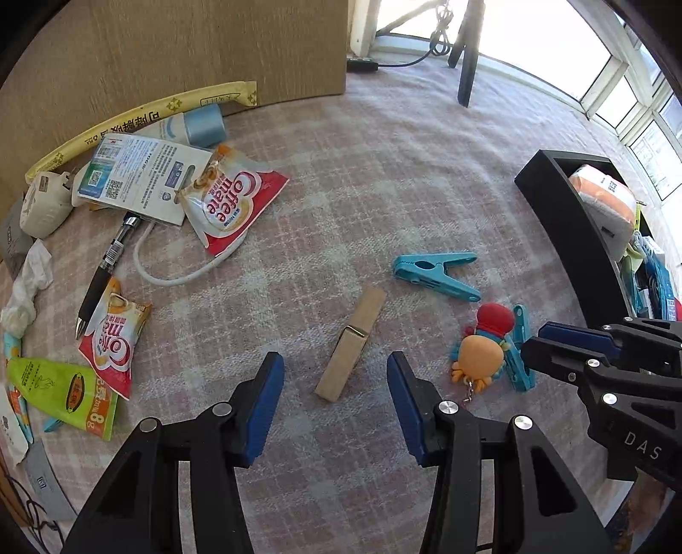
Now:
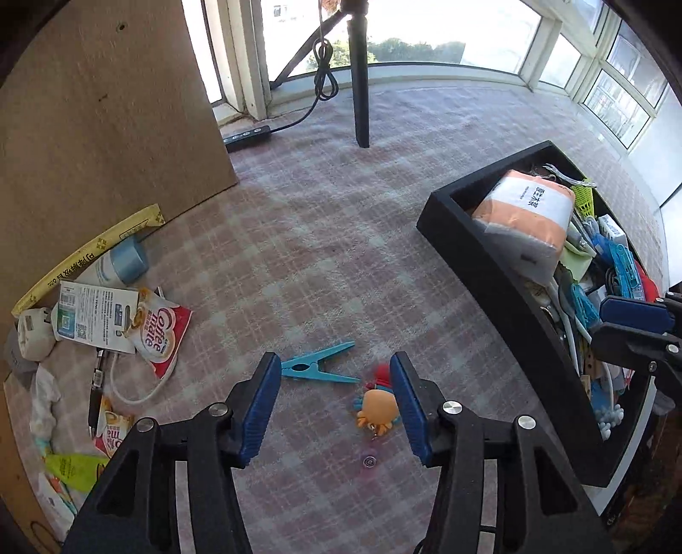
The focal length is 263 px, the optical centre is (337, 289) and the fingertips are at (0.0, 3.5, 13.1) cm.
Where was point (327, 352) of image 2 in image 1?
[452, 256]
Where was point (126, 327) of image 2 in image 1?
[181, 188]
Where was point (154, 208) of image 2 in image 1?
[251, 85]
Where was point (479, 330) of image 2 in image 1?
[564, 287]
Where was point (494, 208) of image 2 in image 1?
[582, 183]
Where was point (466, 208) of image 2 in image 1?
[564, 173]
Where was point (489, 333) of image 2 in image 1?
[571, 293]
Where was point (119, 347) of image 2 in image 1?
[160, 215]
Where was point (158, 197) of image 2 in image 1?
[259, 76]
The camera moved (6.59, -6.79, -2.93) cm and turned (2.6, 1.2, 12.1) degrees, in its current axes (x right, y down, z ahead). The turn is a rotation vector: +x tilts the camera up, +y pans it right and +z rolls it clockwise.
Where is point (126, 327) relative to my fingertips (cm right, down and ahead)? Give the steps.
Same point in image 1: (181, 188)
Lens distortion: too large to triangulate
Depth by eye: about 16.6 cm
Right of the camera: about -17.7 cm
Down from the camera: about 3.2 cm
From the fingertips = (right, down, depth) - fingertips = (-17.7, 3.2, 16.6) - (0.0, 3.5, 13.1) = (-17.7, -0.3, 3.5) cm
Between the fingers? no
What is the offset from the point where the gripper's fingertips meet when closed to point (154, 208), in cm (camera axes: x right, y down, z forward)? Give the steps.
Same point in image 1: (251, 85)
Lens distortion: too large to triangulate
Depth by eye: about 19.9 cm
Right of the camera: about -17.6 cm
Down from the camera: about -7.8 cm
From the fingertips = (right, down, depth) - fingertips = (-17.6, -7.8, 19.9) - (0.0, 3.5, 13.1) = (-17.6, -11.3, 6.8) cm
Between the fingers? no
